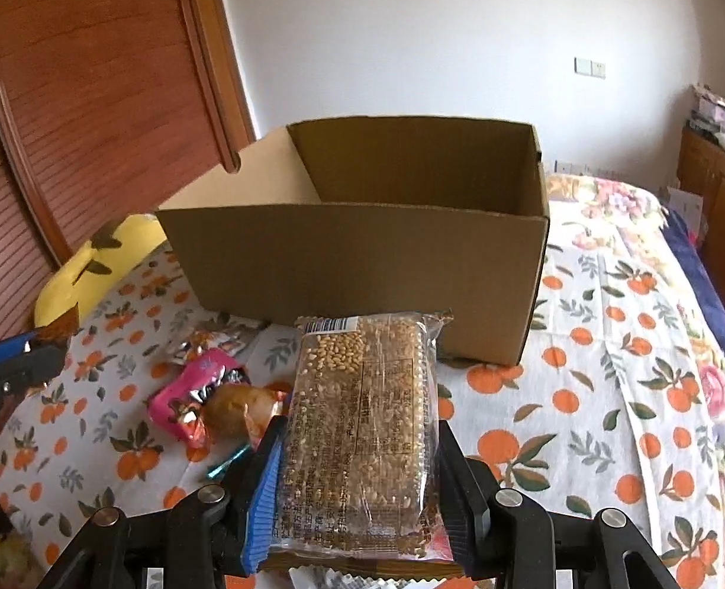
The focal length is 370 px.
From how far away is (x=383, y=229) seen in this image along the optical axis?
20.9 centimetres

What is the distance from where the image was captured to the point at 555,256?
1.130 ft

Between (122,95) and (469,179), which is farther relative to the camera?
(122,95)

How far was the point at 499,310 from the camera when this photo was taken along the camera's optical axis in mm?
217

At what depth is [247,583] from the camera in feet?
0.494

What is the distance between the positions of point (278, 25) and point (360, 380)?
88.58 inches

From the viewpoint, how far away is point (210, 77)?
98.7 centimetres

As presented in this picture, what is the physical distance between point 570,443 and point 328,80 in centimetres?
211.0

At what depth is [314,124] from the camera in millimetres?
422

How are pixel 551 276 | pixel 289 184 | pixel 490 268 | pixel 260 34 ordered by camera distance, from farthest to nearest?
1. pixel 260 34
2. pixel 289 184
3. pixel 551 276
4. pixel 490 268

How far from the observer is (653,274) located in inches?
11.88

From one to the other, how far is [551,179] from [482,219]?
1107mm

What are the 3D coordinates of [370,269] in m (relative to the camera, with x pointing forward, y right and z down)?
(0.234, 0.005, -0.016)

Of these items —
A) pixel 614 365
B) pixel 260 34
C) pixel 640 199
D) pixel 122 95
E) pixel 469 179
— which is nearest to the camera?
pixel 614 365

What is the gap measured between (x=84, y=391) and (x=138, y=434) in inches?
4.38

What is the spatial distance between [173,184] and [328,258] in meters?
0.945

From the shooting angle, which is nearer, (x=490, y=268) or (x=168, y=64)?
(x=490, y=268)

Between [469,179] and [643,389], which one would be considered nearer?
[643,389]

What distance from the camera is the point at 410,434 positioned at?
0.309 ft

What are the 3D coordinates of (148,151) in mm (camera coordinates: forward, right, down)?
(840, -591, -416)

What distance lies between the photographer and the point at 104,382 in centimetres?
29.1

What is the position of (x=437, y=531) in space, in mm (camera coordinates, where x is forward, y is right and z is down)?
(78, 20, 60)

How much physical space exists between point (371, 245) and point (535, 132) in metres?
0.221
